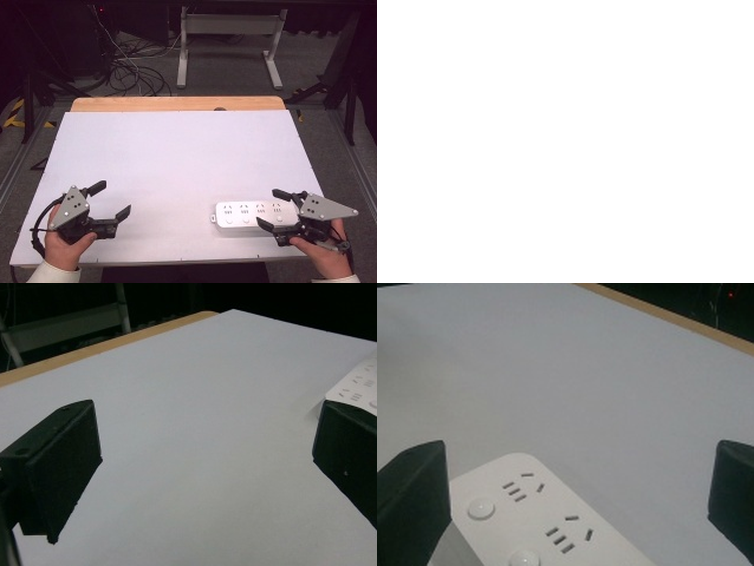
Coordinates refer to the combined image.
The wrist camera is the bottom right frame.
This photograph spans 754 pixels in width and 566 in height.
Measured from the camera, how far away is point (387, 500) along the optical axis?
63mm

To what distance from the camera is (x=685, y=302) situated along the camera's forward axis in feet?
6.809

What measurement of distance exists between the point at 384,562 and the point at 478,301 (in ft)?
1.823

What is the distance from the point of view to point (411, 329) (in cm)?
44.7

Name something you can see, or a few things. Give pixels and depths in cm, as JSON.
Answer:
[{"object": "power strip", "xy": [564, 550], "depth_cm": 17.2}]

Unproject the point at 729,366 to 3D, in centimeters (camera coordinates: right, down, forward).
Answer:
(20.3, -7.1, 44.0)

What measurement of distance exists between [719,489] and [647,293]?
1897mm

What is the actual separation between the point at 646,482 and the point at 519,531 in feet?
0.398

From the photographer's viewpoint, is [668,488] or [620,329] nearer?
[668,488]

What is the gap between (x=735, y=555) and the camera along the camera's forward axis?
0.717ft

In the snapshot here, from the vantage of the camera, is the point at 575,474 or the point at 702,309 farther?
the point at 702,309

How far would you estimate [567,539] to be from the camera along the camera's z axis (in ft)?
0.582

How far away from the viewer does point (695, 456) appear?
0.963ft

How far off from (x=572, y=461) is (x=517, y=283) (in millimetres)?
492

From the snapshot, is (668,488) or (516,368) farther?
(516,368)

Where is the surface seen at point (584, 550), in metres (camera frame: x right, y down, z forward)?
(0.010, 0.065, 0.173)

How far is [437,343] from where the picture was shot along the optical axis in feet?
1.377

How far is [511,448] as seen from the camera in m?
0.277
